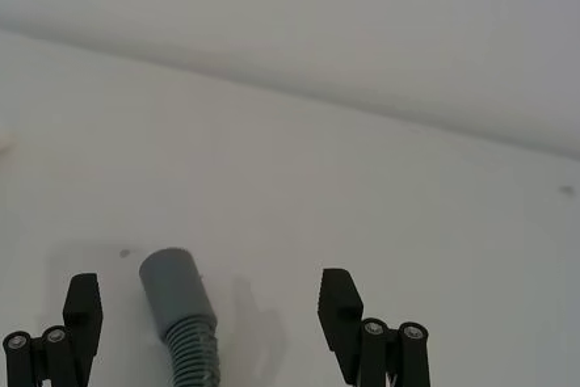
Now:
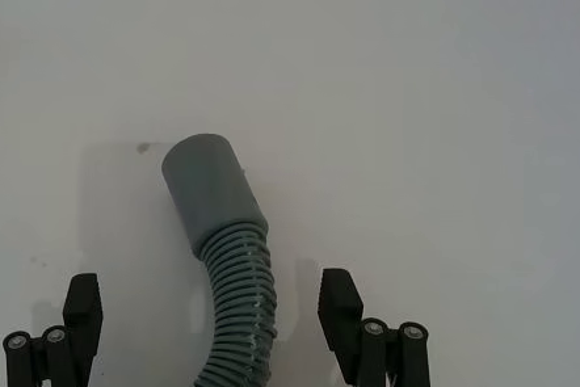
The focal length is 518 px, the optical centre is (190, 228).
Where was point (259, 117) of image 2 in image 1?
[216, 237]
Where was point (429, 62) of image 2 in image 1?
[348, 203]
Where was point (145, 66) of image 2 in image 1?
[131, 190]
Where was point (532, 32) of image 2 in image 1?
[425, 186]
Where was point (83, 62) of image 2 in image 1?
[82, 184]
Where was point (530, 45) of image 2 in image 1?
[423, 196]
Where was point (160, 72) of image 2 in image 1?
[143, 197]
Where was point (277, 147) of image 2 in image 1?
[229, 262]
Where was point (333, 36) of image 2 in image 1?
[278, 178]
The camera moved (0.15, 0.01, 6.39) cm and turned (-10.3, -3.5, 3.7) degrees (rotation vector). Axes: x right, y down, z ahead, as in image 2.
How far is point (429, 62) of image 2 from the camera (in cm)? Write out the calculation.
Match in image 1: (348, 203)
Lens distortion: small
Without the rotation = (348, 203) rotated by (10.3, 3.5, -3.7) degrees = (383, 94)
Shift in x = 383 - 429 = -46 px
Pixels from centre = 383 - 190 = 193 px
Depth = (focal length · move right - pixels from centre · move ahead) / shift = (518 · 0.15 - 193 · 6.39) / (-46) = (77.7 - 1233.27) / (-46) = -1155.57 / (-46) = 25.1 cm
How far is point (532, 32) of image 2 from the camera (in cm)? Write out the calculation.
Match in image 1: (425, 186)
Lens distortion: small
Without the rotation = (425, 186) rotated by (10.3, 3.5, -3.7) degrees = (467, 70)
Shift in x = 467 - 532 = -65 px
Pixels from centre = 467 - 190 = 277 px
Depth = (focal length · move right - pixels from centre · move ahead) / shift = (518 · 0.15 - 277 · 6.39) / (-65) = (77.7 - 1770.03) / (-65) = -1692.33 / (-65) = 26.0 cm
